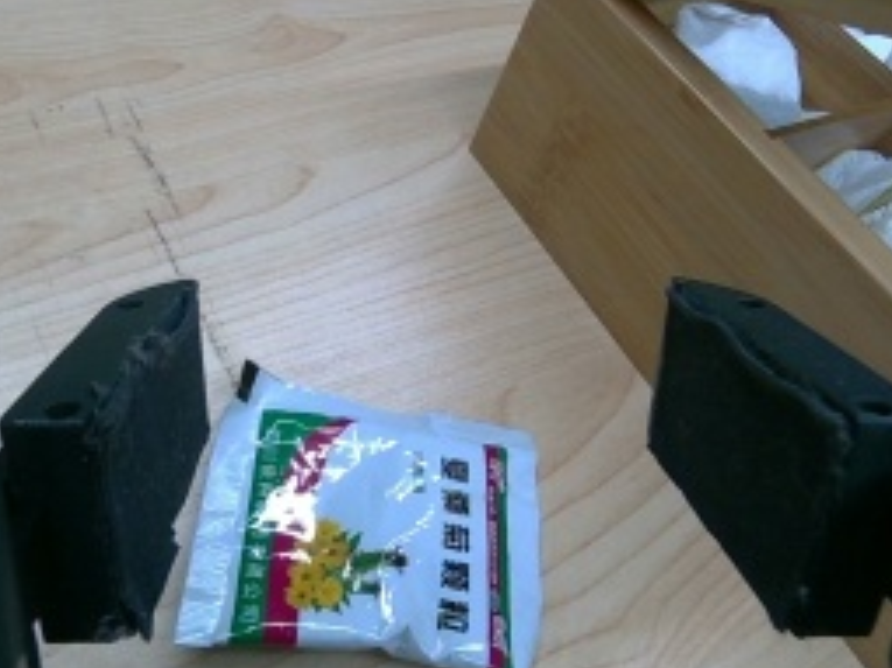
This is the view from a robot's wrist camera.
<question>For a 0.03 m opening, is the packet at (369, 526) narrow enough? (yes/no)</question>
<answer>no</answer>
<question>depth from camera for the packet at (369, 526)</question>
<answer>17.0 cm</answer>
